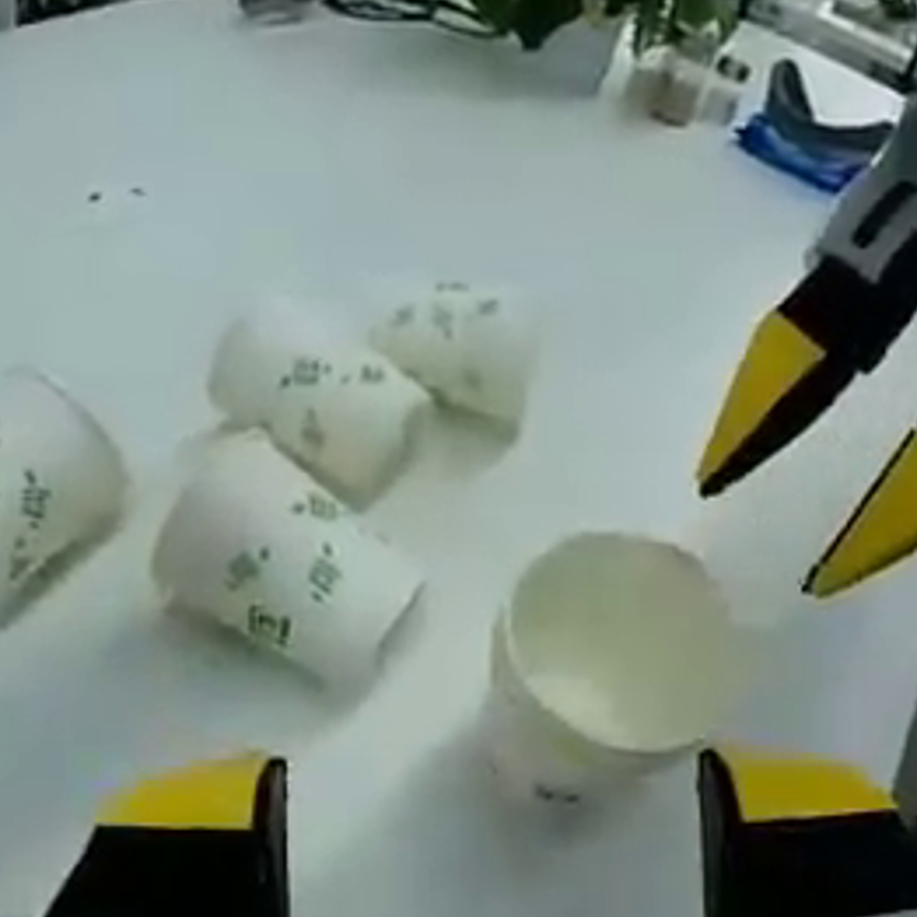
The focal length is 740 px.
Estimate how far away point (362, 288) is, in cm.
44.7
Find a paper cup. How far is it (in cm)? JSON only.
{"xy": [260, 554], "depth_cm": 23.3}
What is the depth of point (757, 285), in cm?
55.8
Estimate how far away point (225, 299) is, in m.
0.415
